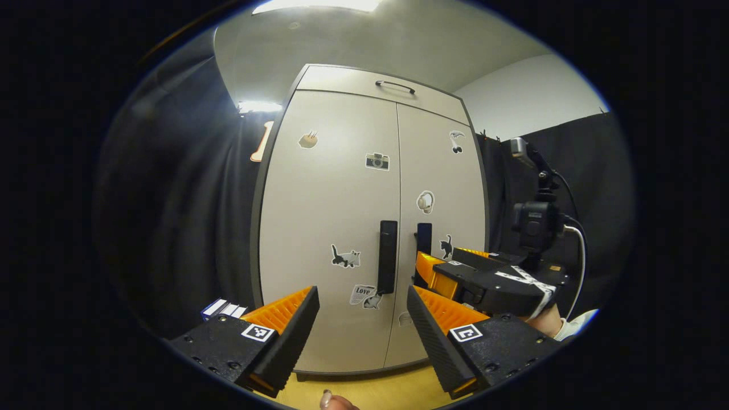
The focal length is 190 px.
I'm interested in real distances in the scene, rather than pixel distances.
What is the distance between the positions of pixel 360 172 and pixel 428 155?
16.6 cm

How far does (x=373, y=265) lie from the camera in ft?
1.018

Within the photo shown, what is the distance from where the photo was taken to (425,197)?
355mm

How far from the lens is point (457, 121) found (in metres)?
0.428

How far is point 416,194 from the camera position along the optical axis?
1.154 ft

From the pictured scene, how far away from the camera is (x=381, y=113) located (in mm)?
368

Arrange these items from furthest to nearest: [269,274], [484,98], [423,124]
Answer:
[484,98], [423,124], [269,274]

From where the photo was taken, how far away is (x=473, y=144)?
42.6cm

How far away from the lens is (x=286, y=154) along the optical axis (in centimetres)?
30.1

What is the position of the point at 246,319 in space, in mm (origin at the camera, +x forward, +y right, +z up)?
(72, -71, -77)

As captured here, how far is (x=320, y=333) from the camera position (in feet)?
0.866

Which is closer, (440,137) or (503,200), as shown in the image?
(440,137)

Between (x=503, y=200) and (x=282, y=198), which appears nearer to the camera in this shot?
(x=282, y=198)

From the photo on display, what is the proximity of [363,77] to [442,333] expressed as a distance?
0.576 m

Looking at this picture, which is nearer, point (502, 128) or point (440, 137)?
point (440, 137)

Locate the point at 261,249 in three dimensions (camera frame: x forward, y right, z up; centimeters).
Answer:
(26.4, -17.3, -8.1)

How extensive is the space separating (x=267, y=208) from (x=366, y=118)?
0.289m

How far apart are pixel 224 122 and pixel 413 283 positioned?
43.31 inches

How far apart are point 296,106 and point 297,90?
67 millimetres

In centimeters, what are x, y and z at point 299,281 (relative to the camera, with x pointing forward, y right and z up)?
(27.4, -11.1, -14.3)

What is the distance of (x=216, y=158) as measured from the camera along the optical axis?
64.3cm

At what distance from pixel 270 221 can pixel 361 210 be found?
0.526 ft

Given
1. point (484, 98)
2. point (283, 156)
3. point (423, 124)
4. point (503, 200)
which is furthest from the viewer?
point (484, 98)
